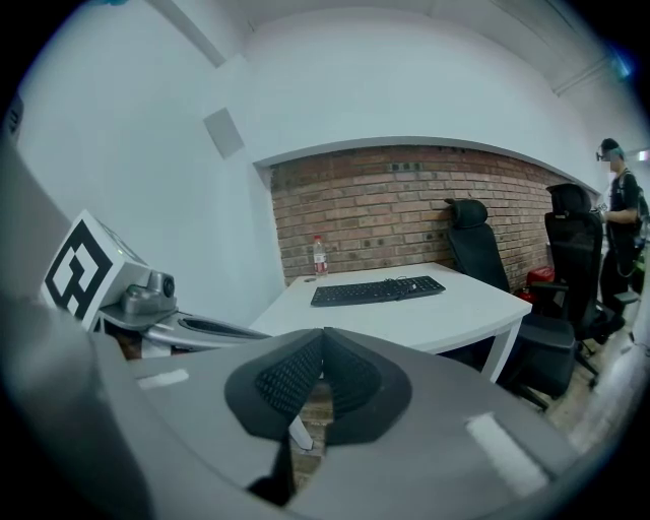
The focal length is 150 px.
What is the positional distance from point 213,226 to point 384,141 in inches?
35.99

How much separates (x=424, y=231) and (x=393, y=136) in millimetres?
525

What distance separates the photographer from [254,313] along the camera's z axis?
0.722m

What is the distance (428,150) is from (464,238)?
1.811 feet

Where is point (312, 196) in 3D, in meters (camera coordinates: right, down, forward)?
(-0.071, -0.329, 0.835)

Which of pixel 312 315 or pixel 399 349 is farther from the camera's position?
pixel 312 315

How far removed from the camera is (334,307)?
0.475 meters

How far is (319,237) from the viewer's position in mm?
793

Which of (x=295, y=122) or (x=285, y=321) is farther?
(x=295, y=122)

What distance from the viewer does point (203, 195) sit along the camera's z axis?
54.0 centimetres

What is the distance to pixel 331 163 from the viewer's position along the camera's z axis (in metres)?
0.793

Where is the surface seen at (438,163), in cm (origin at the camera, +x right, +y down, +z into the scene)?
(67.0, -54.4, 70.9)

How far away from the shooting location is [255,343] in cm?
7.7

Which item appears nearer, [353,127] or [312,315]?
[312,315]

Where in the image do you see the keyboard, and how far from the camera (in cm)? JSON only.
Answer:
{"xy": [378, 290], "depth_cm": 49.4}

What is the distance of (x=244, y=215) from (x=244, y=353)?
2.461ft

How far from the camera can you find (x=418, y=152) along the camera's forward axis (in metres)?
0.717

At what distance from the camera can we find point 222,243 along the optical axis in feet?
2.078
